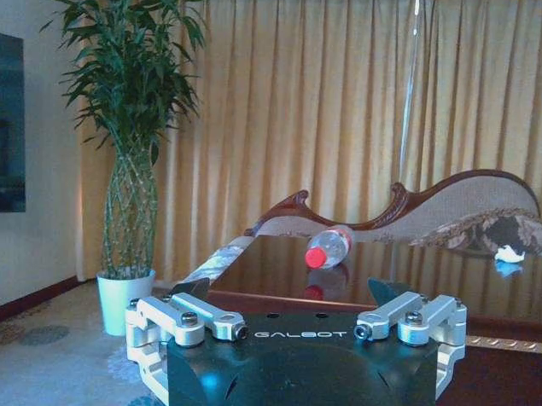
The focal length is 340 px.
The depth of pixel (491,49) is 2.40m.
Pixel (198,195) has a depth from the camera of 2.60m.
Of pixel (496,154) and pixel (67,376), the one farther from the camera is pixel (496,154).
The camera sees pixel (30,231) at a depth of 2.24m.
